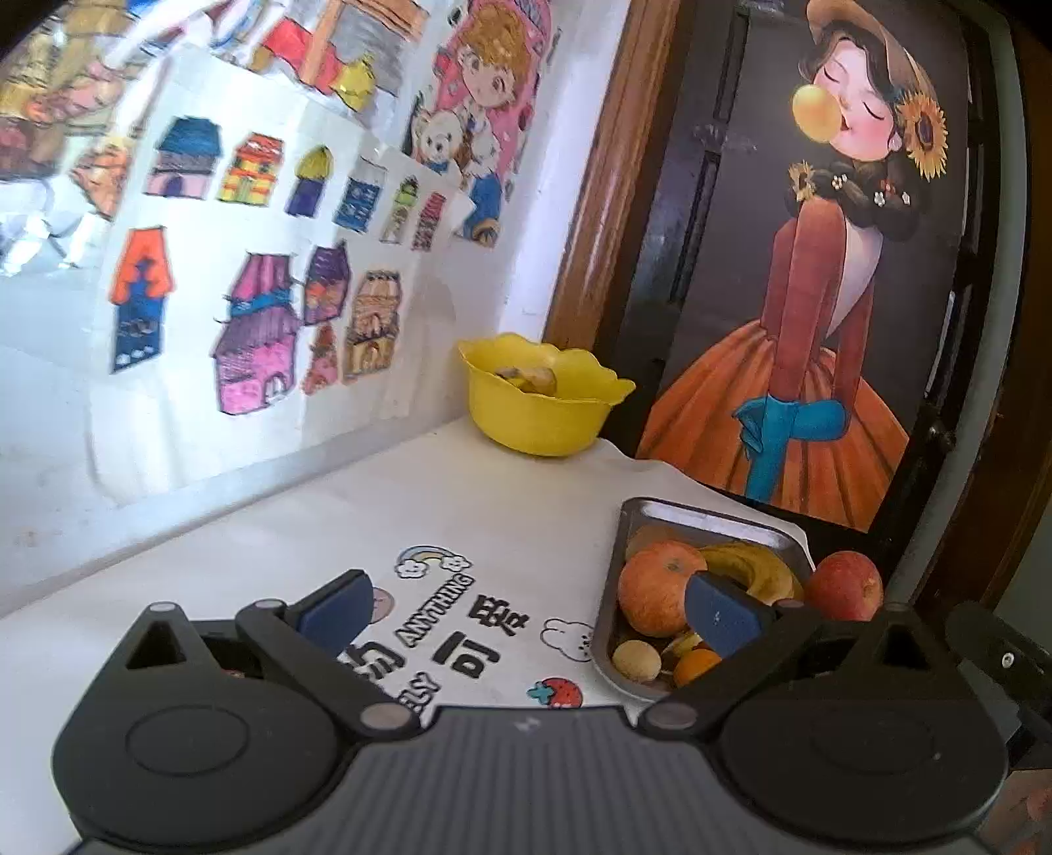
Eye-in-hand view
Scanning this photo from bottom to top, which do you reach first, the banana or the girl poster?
the banana
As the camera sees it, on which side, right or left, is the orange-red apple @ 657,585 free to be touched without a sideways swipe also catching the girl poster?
left
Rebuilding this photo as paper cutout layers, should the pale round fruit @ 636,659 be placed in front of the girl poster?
yes
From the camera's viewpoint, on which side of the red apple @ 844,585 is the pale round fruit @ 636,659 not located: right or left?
right
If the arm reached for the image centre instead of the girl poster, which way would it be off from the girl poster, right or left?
left
